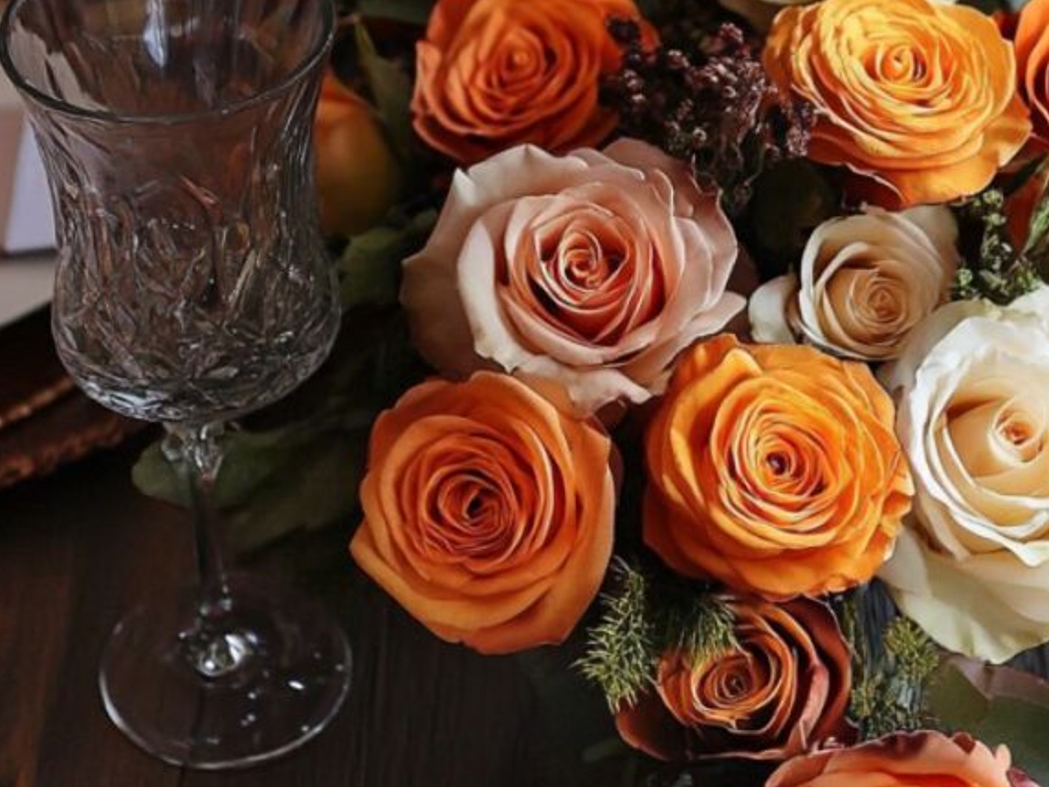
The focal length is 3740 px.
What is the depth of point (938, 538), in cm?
78.3
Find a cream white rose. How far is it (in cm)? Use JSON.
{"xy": [1026, 470], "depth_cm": 78.2}
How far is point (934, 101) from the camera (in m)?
0.81
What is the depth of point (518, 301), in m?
0.78
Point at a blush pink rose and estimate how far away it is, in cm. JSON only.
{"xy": [571, 270], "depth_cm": 78.7}
